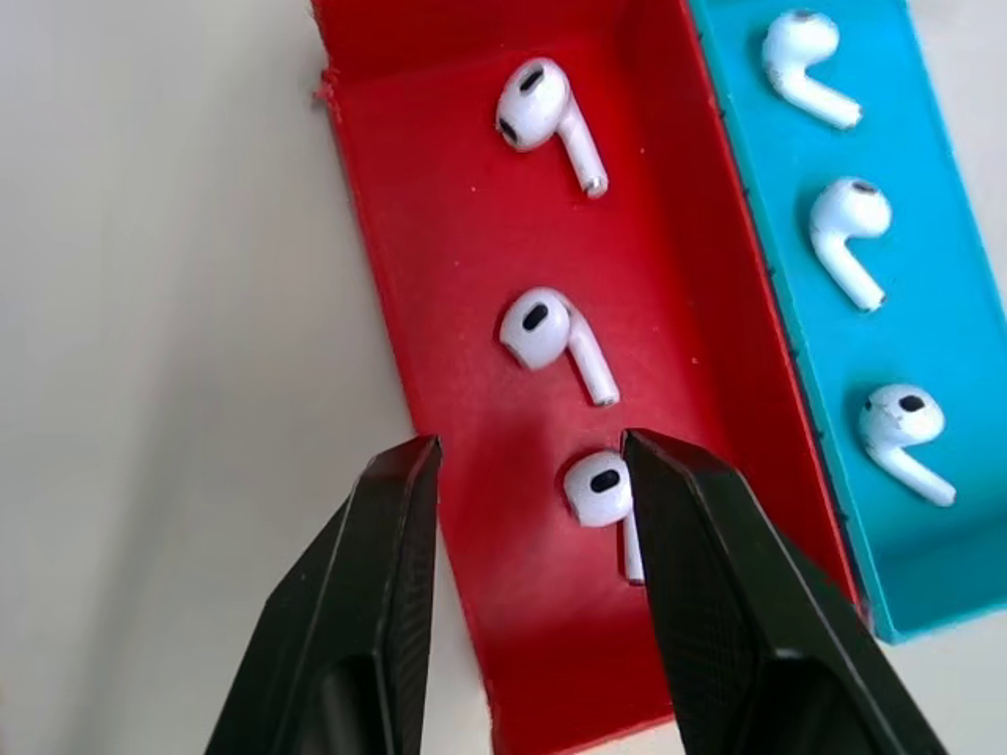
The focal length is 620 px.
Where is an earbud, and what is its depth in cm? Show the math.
Position in the image: (537, 109)
Endpoints: (514, 149), (584, 120)
Size in pixels = √((584 − 514)² + (149 − 120)²) = 76 px
Physical size ≈ 2.3 cm
Distance from the camera = focal length × physical size ÷ size in pixels = 620 × 2.3 ÷ 76 = 18.8 cm
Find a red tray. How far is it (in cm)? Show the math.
Position in the image: (469, 220)
Endpoints: (404, 386), (769, 289)
Size in pixels = √((769 − 404)² + (386 − 289)²) = 378 px
Physical size ≈ 10.3 cm
Distance from the camera = focal length × physical size ÷ size in pixels = 620 × 10.3 ÷ 378 = 16.9 cm
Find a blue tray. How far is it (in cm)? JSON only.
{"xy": [932, 243], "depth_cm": 20.2}
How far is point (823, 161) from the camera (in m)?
0.201
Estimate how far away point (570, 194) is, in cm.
19.2
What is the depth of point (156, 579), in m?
0.170
